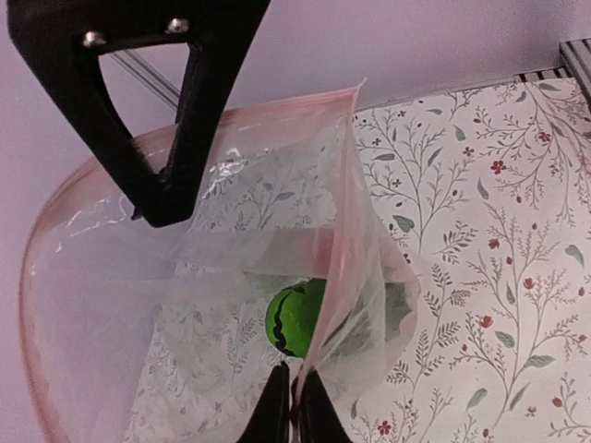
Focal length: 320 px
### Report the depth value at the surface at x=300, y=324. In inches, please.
The depth is 11.7 in.

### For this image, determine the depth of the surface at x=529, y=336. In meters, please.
Depth: 0.218 m.

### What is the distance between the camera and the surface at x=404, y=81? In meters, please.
The surface at x=404, y=81 sits about 0.490 m away.

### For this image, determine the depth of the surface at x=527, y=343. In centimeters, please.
It's 21.6 cm away.

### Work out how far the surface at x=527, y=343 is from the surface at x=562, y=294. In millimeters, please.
I'd say 57 mm.

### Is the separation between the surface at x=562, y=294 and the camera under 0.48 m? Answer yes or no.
yes

